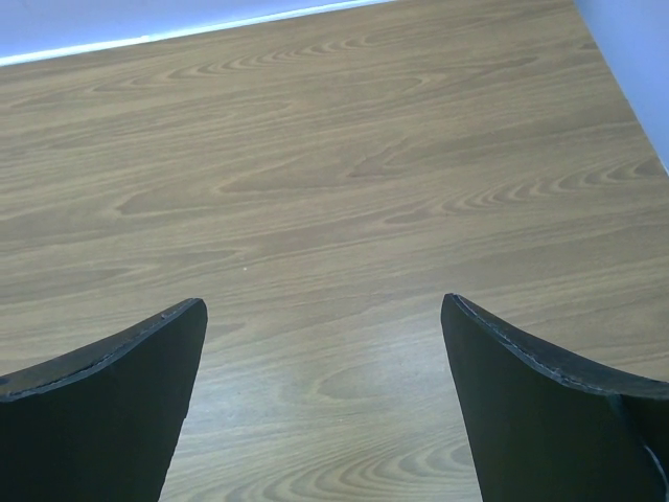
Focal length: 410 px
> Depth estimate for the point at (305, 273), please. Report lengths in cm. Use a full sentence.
The point at (305, 273) is at a depth of 38.3 cm.
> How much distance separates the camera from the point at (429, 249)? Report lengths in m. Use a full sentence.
Relative to the camera, the point at (429, 249) sits at a depth of 0.385 m.
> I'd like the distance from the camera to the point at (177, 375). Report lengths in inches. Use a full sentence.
The estimated depth of the point at (177, 375) from the camera is 4.9 in.
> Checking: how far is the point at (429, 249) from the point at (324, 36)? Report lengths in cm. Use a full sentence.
As the crow flies, the point at (429, 249) to the point at (324, 36) is 30.0 cm.
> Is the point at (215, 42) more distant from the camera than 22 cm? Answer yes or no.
Yes
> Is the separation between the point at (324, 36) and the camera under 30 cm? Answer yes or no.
No
